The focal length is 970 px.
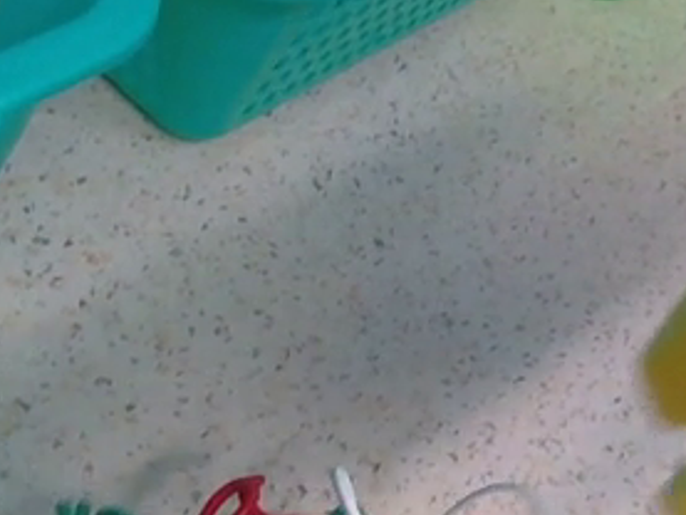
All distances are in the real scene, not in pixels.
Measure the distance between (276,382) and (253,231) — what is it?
0.191 feet

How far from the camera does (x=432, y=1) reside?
0.375 meters

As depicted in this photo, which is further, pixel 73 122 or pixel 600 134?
pixel 600 134

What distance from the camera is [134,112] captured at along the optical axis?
34.4 cm

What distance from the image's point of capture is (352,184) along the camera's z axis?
35.6cm

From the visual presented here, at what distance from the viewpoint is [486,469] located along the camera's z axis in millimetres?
297

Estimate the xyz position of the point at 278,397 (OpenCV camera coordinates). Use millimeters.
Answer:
(-19, 42, 291)

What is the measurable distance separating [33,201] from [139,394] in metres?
0.074

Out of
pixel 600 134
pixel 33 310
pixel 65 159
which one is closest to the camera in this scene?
pixel 33 310

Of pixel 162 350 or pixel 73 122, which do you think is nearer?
pixel 162 350

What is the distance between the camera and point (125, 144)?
13.11 inches

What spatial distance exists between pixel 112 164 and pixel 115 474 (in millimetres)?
111

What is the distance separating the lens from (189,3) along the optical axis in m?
0.267

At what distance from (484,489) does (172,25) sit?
6.50 inches

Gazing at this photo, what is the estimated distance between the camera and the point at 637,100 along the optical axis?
450 millimetres

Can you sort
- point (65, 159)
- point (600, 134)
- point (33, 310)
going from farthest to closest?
point (600, 134) > point (65, 159) > point (33, 310)

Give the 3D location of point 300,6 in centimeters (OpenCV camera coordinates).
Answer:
(-1.0, -6.5, 25.2)

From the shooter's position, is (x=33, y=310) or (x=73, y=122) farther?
(x=73, y=122)

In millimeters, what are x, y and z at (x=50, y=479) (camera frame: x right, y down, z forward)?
(-75, 57, 256)

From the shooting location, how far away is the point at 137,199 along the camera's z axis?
320 millimetres

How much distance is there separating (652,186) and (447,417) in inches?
6.68

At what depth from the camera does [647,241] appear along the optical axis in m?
0.389

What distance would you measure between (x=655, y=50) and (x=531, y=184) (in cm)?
14.7
